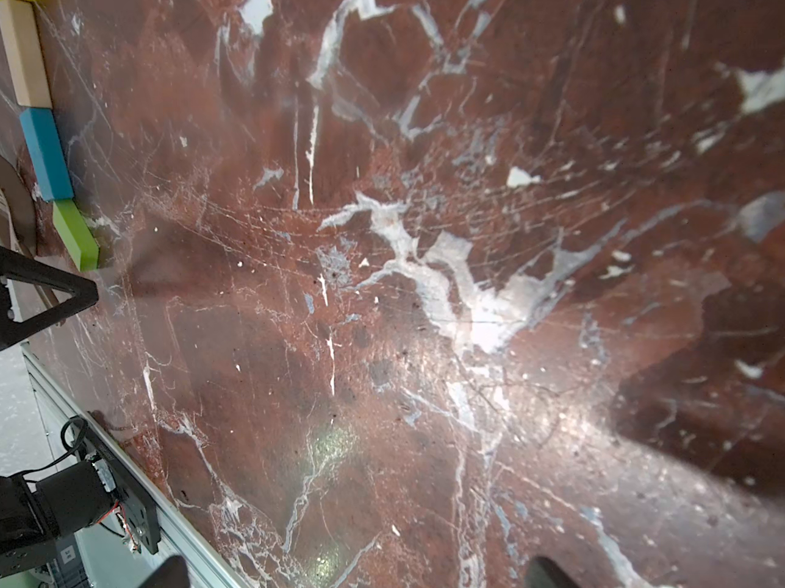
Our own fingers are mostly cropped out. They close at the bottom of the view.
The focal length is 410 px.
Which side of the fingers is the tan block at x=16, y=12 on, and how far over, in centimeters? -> 23.1 centimeters left.
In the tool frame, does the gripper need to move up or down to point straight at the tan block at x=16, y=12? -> Up.
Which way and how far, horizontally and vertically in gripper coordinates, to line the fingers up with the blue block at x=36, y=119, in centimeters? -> 23.7 centimeters left / 8.8 centimeters up.
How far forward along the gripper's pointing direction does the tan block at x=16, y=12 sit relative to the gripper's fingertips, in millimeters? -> 274 millimeters.
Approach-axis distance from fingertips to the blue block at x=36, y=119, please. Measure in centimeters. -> 27.3 centimeters.
